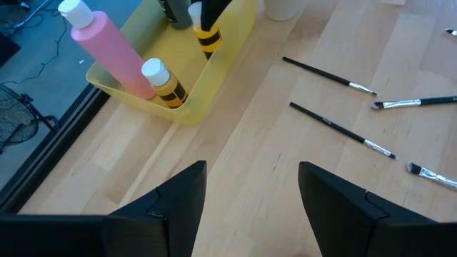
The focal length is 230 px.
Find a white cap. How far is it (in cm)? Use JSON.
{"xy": [154, 71], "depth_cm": 27.2}
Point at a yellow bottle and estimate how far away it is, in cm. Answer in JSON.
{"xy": [210, 39], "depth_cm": 32.2}
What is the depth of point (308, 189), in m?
0.095
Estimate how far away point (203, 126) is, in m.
0.342
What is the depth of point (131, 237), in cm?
4.3
